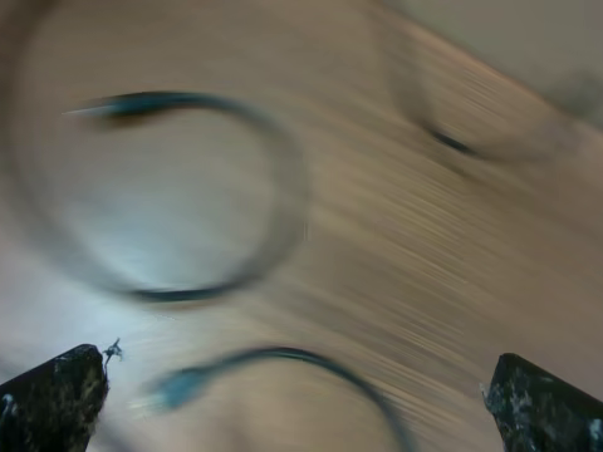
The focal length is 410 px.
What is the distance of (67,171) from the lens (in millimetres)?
251

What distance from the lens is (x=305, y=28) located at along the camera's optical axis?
321mm

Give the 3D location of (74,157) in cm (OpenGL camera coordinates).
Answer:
(-14.2, 4.3, -25.5)

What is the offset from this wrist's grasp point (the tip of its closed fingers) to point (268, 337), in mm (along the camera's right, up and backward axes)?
(-19, -31, -143)

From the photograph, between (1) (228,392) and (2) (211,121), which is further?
(2) (211,121)

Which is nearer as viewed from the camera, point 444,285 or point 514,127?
point 444,285

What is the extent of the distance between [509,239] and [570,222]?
0.057 m

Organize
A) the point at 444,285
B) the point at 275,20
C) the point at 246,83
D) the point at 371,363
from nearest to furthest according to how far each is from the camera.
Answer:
the point at 371,363, the point at 444,285, the point at 246,83, the point at 275,20

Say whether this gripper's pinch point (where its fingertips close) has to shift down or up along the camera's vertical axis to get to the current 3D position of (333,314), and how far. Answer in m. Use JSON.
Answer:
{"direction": "down", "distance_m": 0.020}

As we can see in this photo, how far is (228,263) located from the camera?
0.818 feet

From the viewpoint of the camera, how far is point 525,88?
1.111 ft

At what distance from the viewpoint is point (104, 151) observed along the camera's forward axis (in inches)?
10.23

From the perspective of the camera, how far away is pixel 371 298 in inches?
10.12

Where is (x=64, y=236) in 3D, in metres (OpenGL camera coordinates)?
(-0.139, -0.006, -0.238)

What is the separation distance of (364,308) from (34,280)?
192 millimetres

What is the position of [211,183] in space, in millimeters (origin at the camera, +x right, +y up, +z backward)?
(-58, 27, -265)

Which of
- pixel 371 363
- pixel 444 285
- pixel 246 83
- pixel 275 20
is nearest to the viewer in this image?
pixel 371 363

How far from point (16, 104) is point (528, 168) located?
0.363m

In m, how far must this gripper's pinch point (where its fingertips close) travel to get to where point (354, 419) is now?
0.159

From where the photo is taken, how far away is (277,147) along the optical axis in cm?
28.2

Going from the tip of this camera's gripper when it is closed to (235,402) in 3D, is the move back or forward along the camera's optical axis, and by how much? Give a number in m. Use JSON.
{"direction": "forward", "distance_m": 0.129}

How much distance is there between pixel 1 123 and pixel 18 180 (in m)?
0.042

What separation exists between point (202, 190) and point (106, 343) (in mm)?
105

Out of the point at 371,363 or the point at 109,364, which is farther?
the point at 371,363

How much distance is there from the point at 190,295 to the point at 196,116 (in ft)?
0.404

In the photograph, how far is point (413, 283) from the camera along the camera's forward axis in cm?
26.5

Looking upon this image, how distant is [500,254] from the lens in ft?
0.929
